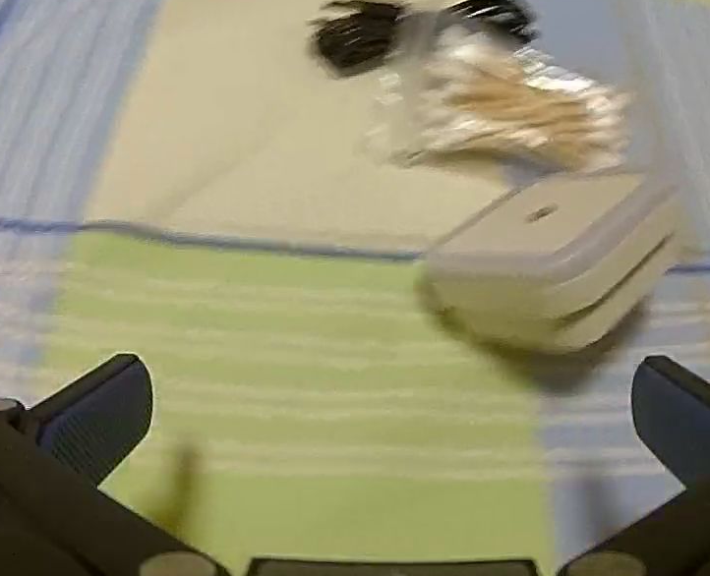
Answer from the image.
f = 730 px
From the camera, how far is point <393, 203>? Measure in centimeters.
Approximately 25 centimeters.
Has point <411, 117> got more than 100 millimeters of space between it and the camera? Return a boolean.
True
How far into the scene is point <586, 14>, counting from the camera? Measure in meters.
Approximately 0.33 meters.
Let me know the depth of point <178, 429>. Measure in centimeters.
Approximately 20 centimeters.
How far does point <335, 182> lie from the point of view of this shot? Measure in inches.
Approximately 10 inches.
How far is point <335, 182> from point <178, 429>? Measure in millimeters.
Approximately 104 millimeters.
